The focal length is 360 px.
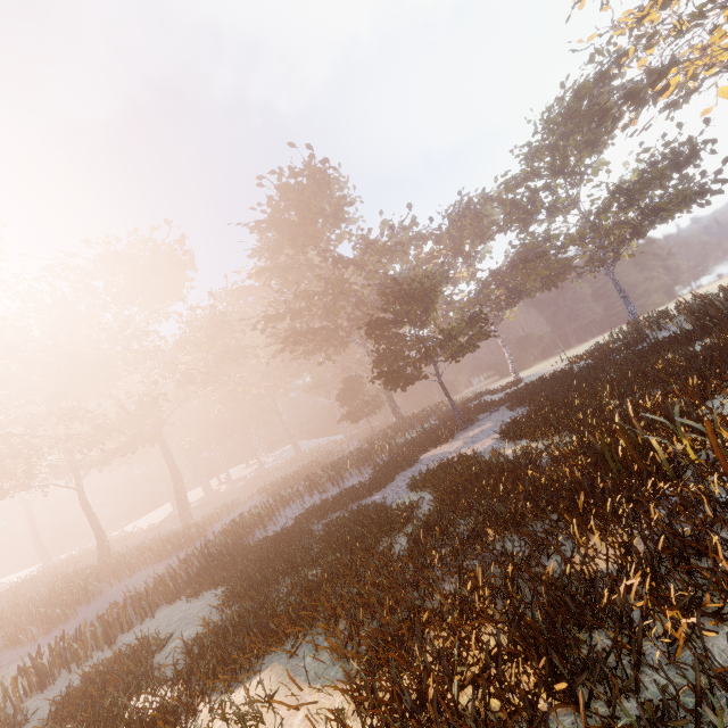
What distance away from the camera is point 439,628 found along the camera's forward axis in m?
4.79

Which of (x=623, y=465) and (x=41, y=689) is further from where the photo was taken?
(x=41, y=689)

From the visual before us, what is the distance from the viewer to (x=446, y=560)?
6.68 metres

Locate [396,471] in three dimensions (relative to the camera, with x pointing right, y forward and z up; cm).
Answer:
(145, 1623, -479)

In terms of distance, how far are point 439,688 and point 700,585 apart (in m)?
2.73

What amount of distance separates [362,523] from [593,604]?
303 inches

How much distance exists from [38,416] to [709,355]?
4269 centimetres

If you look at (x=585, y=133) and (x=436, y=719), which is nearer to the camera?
(x=436, y=719)

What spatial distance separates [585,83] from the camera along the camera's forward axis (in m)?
25.2

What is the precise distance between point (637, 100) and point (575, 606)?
32741 millimetres

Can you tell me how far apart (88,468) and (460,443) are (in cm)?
4070

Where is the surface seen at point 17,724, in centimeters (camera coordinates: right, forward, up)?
(-782, 822, -813)

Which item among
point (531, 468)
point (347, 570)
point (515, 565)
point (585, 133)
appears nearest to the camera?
point (515, 565)

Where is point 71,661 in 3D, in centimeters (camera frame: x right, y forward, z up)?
(-1053, 1309, -1069)

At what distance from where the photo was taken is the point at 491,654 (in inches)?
147

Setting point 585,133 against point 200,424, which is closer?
point 585,133

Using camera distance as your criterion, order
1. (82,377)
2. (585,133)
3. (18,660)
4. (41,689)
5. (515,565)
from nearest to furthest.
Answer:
1. (515,565)
2. (41,689)
3. (18,660)
4. (585,133)
5. (82,377)

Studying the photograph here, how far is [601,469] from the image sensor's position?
6863 mm

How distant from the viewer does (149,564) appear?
27109 mm

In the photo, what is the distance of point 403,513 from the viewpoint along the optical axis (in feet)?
31.8

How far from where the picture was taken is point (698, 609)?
2.95 meters

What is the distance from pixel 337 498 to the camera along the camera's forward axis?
15992 millimetres

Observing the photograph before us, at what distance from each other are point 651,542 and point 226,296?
62578 mm
